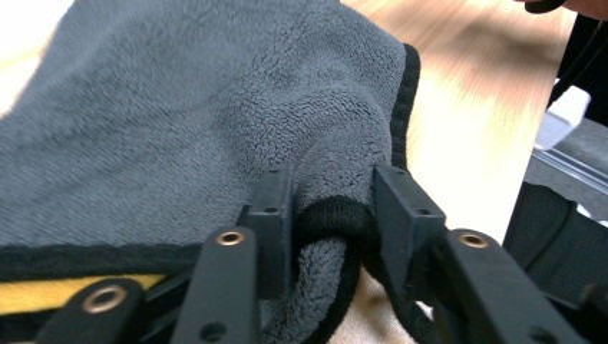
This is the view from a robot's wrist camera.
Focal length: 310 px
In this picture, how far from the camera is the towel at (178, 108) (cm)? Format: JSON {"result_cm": 15.1}
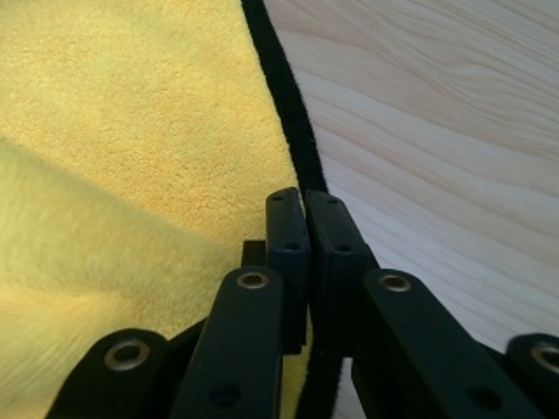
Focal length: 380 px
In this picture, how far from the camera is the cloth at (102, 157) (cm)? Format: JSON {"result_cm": 10.2}
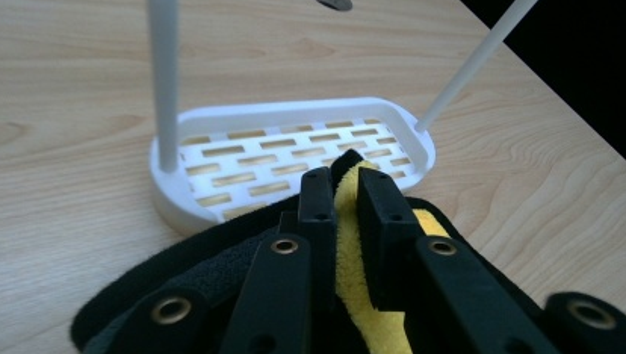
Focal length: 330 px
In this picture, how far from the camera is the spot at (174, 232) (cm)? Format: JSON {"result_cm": 15.1}
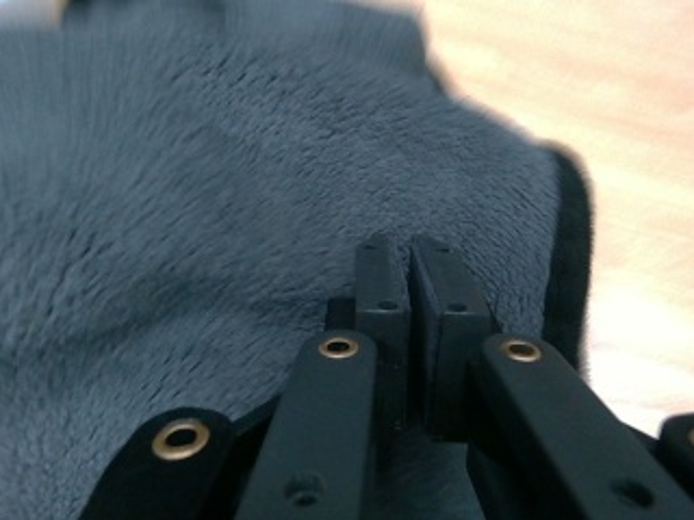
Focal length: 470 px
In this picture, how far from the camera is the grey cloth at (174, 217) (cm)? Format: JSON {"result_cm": 13.0}
